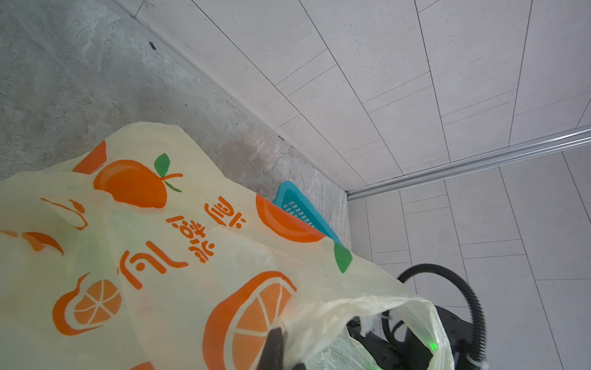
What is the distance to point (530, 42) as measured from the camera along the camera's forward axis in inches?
17.78

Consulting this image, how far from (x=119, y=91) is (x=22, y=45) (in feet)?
0.283

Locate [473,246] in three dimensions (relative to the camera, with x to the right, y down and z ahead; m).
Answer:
(0.511, 0.170, 0.696)

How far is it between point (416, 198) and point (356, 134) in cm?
35.3

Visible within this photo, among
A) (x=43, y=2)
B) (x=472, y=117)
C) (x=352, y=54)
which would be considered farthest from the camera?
(x=472, y=117)

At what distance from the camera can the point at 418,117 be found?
1.948 ft

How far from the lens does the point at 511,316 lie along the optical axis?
607mm

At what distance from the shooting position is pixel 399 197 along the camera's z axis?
2.776ft

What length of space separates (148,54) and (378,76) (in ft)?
1.344

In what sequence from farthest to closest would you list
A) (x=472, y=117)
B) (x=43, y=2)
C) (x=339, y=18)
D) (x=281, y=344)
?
(x=472, y=117), (x=339, y=18), (x=43, y=2), (x=281, y=344)

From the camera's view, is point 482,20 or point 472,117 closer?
point 482,20

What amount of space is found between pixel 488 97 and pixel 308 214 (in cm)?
45.7

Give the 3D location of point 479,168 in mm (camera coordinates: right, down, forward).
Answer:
(552, -43, 750)

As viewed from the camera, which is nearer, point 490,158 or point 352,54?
point 352,54

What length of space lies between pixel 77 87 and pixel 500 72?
2.283ft

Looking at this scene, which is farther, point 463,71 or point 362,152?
point 362,152

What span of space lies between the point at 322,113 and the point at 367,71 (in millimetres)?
125

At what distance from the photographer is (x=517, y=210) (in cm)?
67.7

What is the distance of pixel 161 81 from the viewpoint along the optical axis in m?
0.354

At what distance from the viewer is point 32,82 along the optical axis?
8.91 inches

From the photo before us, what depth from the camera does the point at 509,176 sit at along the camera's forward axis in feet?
2.340

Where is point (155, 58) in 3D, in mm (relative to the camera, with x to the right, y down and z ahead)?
(-217, -181, 357)

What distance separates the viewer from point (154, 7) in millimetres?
358
